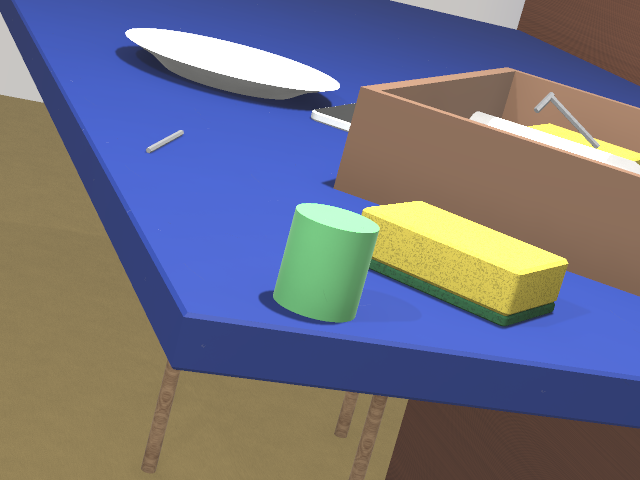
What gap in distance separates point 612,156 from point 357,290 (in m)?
0.408

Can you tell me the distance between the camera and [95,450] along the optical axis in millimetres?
2705

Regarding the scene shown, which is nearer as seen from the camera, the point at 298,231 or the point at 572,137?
the point at 298,231

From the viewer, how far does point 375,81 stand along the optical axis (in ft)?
5.163

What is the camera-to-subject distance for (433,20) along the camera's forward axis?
7.927 feet

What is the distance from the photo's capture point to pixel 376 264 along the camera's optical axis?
0.841m

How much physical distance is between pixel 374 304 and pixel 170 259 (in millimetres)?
112

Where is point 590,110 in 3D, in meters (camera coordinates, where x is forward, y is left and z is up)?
(1.314, -0.246, 0.118)

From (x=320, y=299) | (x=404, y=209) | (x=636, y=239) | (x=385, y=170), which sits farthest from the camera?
(x=385, y=170)

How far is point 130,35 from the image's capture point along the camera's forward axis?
4.325ft

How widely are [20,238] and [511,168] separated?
298.1 centimetres

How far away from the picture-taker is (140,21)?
155.3 cm

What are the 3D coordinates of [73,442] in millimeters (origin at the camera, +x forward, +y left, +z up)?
(2714, 463, -380)

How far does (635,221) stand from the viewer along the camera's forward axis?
943 millimetres

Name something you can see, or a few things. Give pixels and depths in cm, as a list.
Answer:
- sponge (465, 263): 81.0 cm
- cylinder (325, 262): 72.2 cm

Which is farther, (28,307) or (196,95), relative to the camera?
(28,307)

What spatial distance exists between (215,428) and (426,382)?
2.244 metres

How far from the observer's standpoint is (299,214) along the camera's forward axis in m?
0.728
